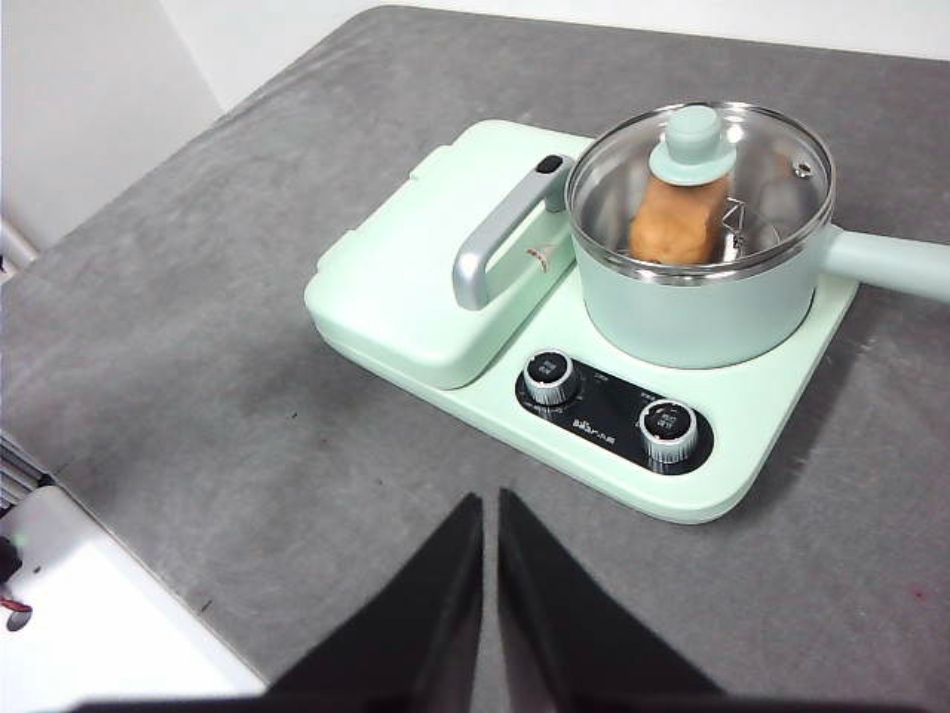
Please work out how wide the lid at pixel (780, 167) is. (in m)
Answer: 0.106 metres
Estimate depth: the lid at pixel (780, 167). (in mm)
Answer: 418 millimetres
